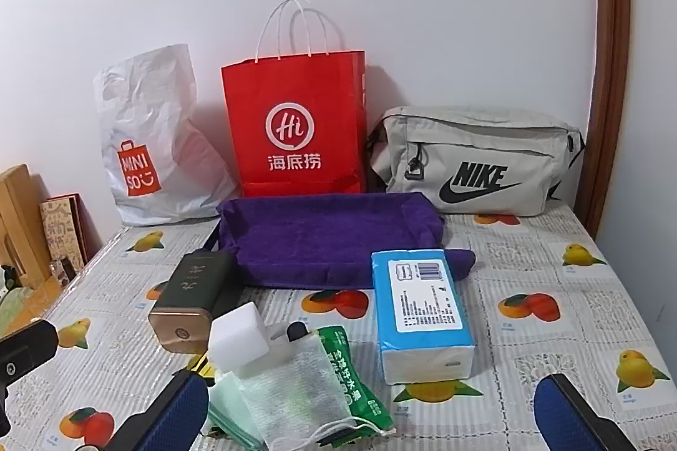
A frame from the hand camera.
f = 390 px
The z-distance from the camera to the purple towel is sixty centimetres.
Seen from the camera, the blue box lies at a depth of thirty-five centimetres.
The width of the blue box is nine centimetres.
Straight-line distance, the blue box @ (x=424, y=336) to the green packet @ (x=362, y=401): eight centimetres.
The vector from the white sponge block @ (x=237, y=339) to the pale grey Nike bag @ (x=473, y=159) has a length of forty-eight centimetres.
